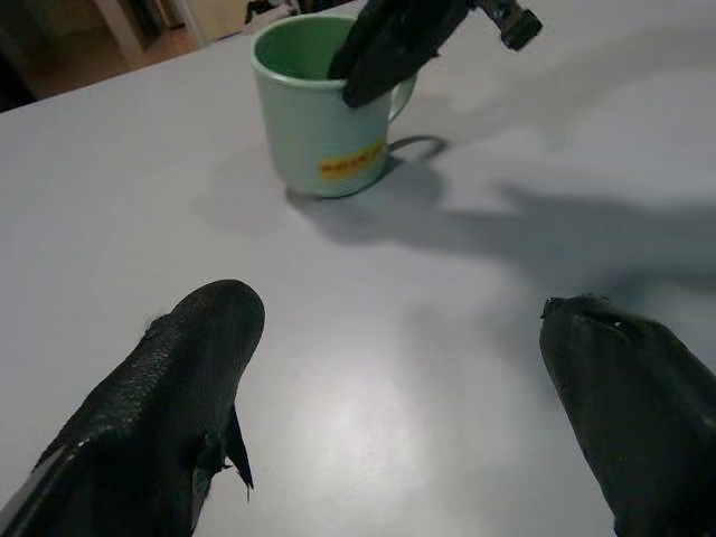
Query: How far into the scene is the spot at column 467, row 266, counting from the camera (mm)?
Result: 231 mm
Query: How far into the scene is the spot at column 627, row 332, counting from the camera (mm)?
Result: 75 mm
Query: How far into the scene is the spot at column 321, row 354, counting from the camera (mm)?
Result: 214 mm
